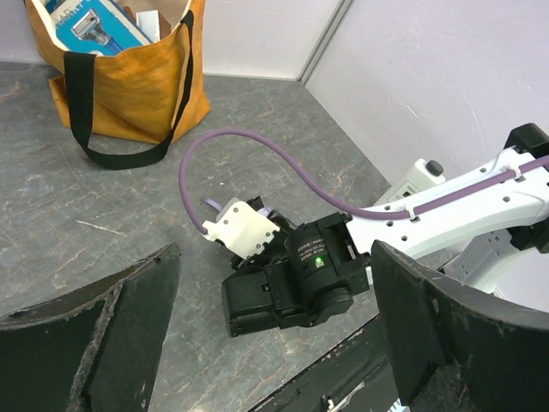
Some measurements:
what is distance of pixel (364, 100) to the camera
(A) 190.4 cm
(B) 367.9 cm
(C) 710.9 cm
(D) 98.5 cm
(D) 98.5 cm
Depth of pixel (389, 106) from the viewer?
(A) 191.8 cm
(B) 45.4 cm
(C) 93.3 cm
(C) 93.3 cm
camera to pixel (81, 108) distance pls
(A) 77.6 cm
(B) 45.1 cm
(B) 45.1 cm
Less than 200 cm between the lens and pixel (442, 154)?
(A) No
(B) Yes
(B) Yes
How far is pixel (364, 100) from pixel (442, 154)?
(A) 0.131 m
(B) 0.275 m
(B) 0.275 m
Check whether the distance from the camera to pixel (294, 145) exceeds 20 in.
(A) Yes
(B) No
(A) Yes
